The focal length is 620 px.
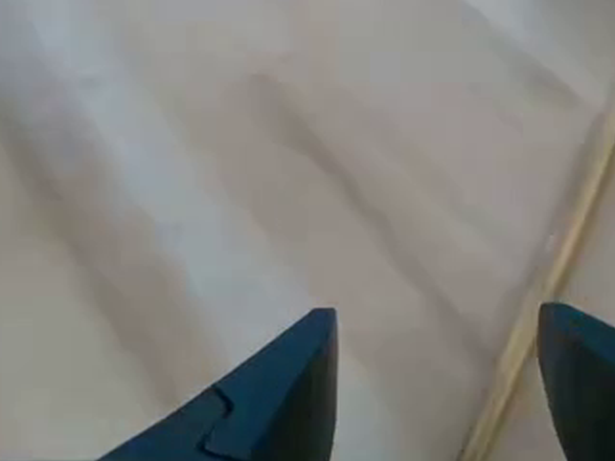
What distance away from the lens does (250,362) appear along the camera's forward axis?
0.084 m

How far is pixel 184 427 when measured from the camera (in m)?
0.067

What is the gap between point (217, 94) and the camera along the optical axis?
19.3cm

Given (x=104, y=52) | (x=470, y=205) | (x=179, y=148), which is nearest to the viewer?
(x=470, y=205)

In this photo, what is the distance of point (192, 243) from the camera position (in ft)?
0.569

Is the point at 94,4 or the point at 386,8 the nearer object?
the point at 386,8

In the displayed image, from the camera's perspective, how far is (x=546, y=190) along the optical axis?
0.522ft

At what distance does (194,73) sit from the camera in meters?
0.199

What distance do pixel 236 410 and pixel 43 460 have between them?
0.109 meters

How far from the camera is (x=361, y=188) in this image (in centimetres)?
17.0

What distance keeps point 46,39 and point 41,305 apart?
0.320ft

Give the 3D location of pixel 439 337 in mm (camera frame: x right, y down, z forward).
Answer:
(32, 26, 150)

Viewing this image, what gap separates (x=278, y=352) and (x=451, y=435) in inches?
2.83

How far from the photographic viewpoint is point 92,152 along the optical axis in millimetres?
193

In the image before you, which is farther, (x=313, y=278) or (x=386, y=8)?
(x=386, y=8)

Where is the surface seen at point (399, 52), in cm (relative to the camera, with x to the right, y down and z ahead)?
(2.8, -5.4, 18.7)

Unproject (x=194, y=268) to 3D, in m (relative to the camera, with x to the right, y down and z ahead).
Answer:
(-0.030, 0.010, 0.170)

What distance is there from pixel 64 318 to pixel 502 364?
0.114 meters

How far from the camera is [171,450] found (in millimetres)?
62

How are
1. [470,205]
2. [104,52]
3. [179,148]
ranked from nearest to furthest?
[470,205]
[179,148]
[104,52]

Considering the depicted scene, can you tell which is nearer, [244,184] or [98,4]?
[244,184]

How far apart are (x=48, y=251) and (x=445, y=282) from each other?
0.110 metres

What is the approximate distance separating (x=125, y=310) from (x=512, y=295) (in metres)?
0.100
